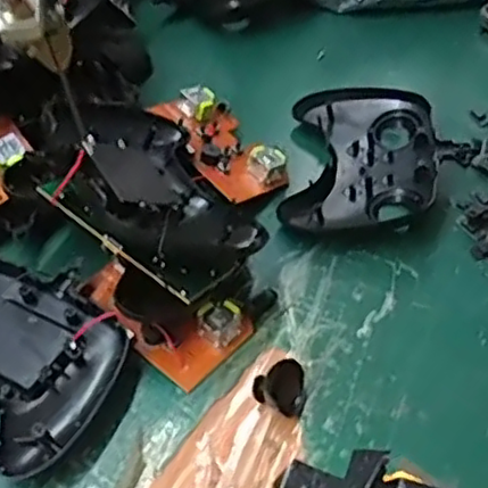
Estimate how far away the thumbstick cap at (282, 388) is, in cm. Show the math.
Edges: (286, 357), (286, 417)
Real span ≈ 2.8 cm
Apparent span = 417 - 357 = 60 px
Focal length ≈ 710 px
Depth = focal length · real span / apparent span = 710 · 2.8 / 60 = 33.1 cm
